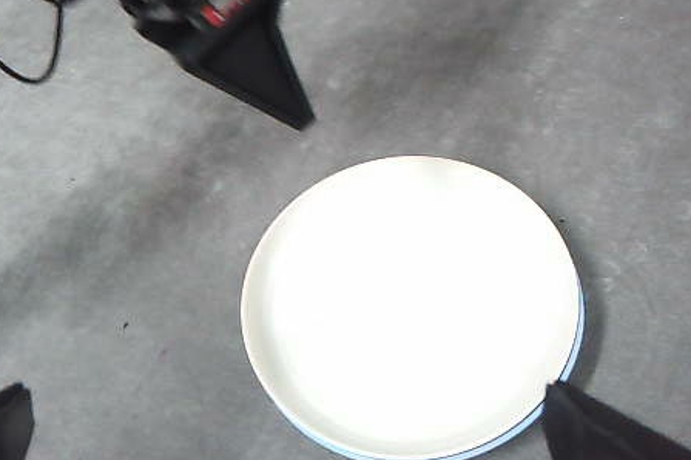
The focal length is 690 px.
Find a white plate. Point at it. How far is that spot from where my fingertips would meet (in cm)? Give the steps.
Where the fingertips would meet: at (292, 404), depth ≈ 12.3 cm
White plate: at (414, 300), depth ≈ 44.6 cm
Forward = object depth - fingertip depth = 44.6 - 12.3 = 32.3 cm
Right of the fingertips ≈ 8.1 cm
Down from the fingertips ≈ 1.1 cm
Distance = sqrt(forward^2 + right^2 + down^2) = sqrt(32.3^2 + 8.1^2 + 1.1^2) = 33.3 cm
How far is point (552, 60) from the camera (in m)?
0.537
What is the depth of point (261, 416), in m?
0.436
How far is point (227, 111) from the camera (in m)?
0.611
